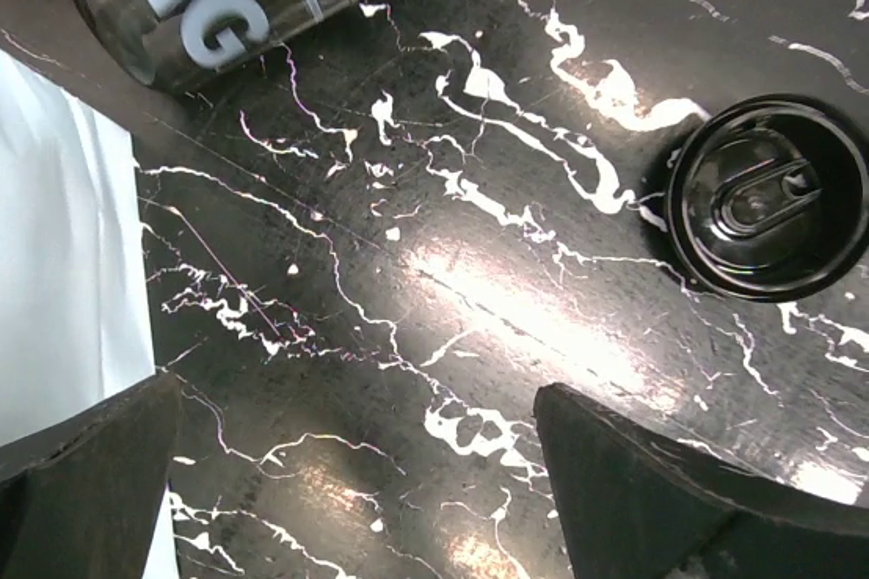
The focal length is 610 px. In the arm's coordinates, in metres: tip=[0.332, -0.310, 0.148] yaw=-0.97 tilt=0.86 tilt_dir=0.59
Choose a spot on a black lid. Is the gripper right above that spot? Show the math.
Black lid: at (769, 189)
Spot straight below the gripper: (360, 357)
Gap right in the picture ≈ 0.186 m
Gap up in the picture ≈ 0.081 m
Picture right, in the arm's axes = (cos(yaw), sin(yaw)) = (cos(-0.97), sin(-0.97)) = (0.565, -0.825)
Picture up, in the arm's axes = (-sin(yaw), cos(yaw)) = (0.825, 0.565)
Move = gap right * picture right + gap up * picture up = 0.186 * (0.565, -0.825) + 0.081 * (0.825, 0.565) = (0.172, -0.108) m
Target = tip + move = (0.332, -0.310) + (0.172, -0.108) = (0.504, -0.418) m
Length of the move = sqrt(0.172^2 + (-0.108)^2) = 0.203 m
Lined up (within 0.02 m)? 0.203 >= 0.02, so no
